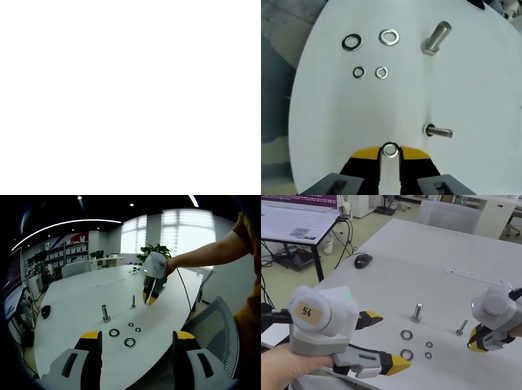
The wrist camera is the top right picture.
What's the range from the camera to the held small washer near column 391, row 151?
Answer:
Somewhere near 4.8 inches.
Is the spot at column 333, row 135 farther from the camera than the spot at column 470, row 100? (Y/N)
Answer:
N.
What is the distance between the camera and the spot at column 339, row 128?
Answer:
The camera is 6.2 inches from the spot at column 339, row 128.
